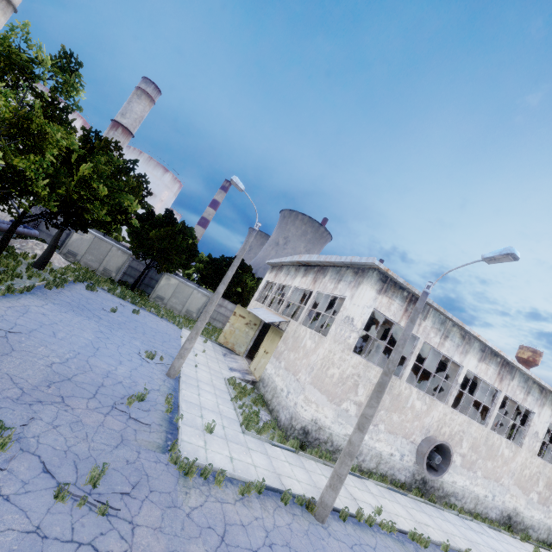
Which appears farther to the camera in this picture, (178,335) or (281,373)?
(178,335)

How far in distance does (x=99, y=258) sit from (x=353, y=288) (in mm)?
24914

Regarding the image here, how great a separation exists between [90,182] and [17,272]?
21.7ft

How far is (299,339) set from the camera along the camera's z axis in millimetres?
17688

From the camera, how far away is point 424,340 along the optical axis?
15969mm

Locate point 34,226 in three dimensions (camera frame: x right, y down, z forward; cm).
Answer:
(-2504, -513, 2856)

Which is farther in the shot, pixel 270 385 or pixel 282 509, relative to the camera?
pixel 270 385

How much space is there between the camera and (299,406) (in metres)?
14.1

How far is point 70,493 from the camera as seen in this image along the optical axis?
5.58 metres

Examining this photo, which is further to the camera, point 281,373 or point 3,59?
point 281,373

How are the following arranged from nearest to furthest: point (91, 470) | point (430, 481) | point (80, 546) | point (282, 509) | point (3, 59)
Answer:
point (80, 546) < point (91, 470) < point (282, 509) < point (3, 59) < point (430, 481)

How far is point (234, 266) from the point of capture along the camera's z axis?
14.3 meters

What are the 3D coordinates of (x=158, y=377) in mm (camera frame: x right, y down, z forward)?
(-5482, 4719, 12852)

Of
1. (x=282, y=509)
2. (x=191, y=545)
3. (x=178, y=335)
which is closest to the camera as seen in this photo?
(x=191, y=545)

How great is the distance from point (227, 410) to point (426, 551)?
31.5ft

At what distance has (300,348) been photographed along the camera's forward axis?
55.8 feet

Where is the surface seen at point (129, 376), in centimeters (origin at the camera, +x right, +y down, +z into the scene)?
(-610, 419, 1151)

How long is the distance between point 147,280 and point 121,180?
16.1 metres

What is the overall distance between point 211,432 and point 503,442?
2015 centimetres

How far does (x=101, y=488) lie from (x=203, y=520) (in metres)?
2.52

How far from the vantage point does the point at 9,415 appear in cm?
656

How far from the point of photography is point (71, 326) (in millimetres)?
13094

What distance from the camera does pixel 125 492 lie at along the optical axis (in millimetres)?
6242
